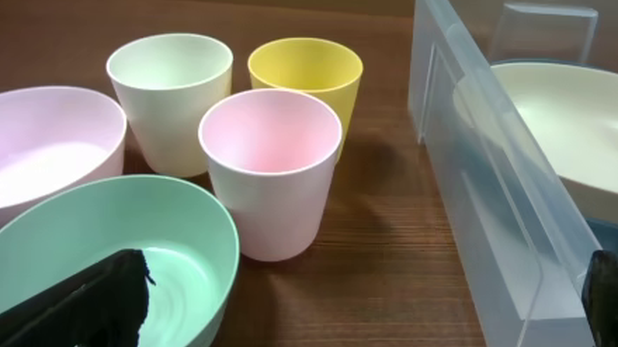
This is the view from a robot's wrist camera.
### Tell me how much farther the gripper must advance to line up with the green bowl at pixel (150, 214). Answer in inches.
Around 5 in.

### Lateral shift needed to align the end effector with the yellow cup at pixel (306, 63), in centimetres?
5 cm to the left.

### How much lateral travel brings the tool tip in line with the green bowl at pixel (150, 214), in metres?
0.13 m to the left.

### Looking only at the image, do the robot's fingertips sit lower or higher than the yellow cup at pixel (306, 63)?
Lower.

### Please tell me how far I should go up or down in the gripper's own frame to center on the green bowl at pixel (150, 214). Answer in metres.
0.10 m down.

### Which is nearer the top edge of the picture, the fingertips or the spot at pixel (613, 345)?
The fingertips.

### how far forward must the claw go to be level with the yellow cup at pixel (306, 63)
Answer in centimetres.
Around 25 cm.

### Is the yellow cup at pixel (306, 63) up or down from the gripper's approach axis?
Down.

